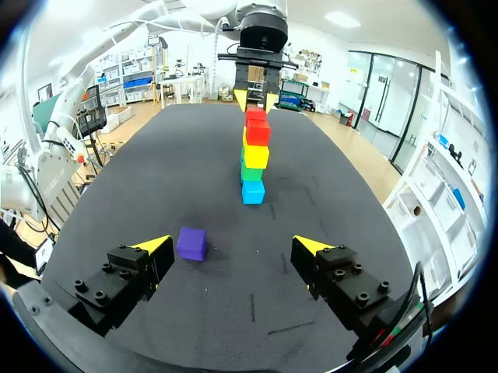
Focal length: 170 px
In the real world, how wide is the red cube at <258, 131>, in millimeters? 34 millimeters.
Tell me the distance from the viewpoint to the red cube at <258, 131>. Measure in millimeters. 221 millimeters.
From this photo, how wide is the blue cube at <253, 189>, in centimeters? 3.5 centimeters.
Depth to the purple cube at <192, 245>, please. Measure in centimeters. 17.1 centimeters.
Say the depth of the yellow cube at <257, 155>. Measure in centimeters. 23.1 centimeters.
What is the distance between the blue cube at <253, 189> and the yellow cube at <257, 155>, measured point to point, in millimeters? 54 millimeters.
